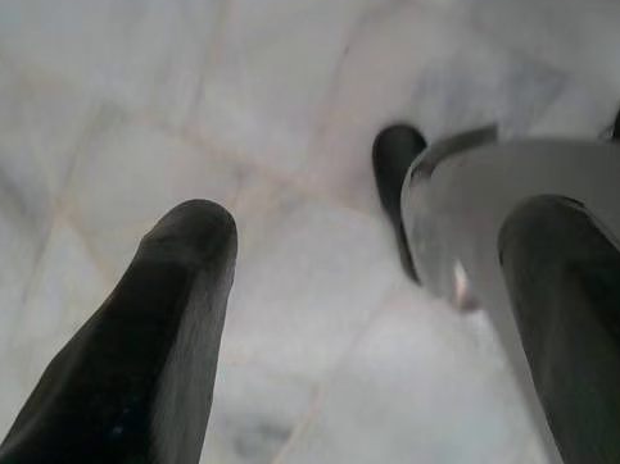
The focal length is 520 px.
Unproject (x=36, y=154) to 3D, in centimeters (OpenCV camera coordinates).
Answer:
(-32.3, -9.2, 61.2)

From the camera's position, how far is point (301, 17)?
54.0 cm

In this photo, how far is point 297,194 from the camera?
0.597 m

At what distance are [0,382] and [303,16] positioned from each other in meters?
0.601

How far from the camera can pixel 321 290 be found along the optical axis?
618mm

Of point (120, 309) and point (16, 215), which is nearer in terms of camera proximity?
point (120, 309)

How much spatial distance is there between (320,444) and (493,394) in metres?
0.228

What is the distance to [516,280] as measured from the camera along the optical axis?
95 mm

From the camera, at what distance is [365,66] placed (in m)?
0.561

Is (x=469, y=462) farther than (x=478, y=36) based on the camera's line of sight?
Yes

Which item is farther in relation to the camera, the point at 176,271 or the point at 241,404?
the point at 241,404

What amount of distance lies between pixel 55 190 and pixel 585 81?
0.631 m

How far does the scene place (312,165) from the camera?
58.9 centimetres

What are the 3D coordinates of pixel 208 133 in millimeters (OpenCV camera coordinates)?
(-115, -112, 585)

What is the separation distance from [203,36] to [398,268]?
13.48 inches

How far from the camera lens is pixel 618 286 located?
0.069 meters

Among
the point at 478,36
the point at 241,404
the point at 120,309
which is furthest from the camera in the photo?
the point at 241,404

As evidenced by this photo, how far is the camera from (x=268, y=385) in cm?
64.4

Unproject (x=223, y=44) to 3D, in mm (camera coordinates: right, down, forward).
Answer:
(-93, -204, 551)

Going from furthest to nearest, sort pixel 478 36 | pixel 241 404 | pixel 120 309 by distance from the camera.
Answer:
pixel 241 404 → pixel 478 36 → pixel 120 309

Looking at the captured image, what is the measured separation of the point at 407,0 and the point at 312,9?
103 millimetres

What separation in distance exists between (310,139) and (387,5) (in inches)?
6.57

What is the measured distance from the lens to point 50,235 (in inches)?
24.90
